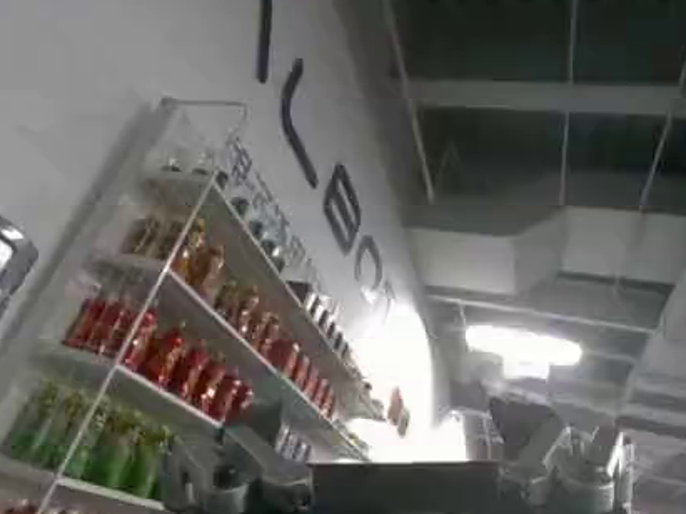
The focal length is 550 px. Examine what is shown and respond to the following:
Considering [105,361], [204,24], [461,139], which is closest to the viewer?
[105,361]

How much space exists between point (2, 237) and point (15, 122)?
110.5 cm

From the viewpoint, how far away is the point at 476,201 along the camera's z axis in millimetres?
4934

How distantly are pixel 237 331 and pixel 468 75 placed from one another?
8.501 ft

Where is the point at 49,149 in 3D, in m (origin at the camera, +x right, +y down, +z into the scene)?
(-0.859, -0.314, 1.663)

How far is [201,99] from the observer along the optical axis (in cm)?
228.2

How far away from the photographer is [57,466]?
1423 mm

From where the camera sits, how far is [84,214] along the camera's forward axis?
70.81 inches

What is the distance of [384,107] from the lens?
166.13 inches

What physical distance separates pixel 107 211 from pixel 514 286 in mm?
4233

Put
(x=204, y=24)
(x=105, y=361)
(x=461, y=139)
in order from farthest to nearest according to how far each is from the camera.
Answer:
(x=461, y=139) > (x=204, y=24) > (x=105, y=361)

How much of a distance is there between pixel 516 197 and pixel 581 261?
0.94 meters

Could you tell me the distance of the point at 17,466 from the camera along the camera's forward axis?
1.42 m

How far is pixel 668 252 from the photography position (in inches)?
176.42

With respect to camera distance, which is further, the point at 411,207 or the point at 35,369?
the point at 411,207

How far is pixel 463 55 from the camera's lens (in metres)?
3.94

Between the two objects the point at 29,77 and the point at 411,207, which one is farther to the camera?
the point at 411,207

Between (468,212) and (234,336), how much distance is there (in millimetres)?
3291

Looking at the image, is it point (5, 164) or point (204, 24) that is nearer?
point (5, 164)

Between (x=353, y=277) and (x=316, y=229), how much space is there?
772 millimetres

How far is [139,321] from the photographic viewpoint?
60.95 inches

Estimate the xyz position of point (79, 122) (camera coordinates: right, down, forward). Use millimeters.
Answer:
(-810, -411, 1748)

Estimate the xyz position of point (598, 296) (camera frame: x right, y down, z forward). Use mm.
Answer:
(2650, 406, 5597)
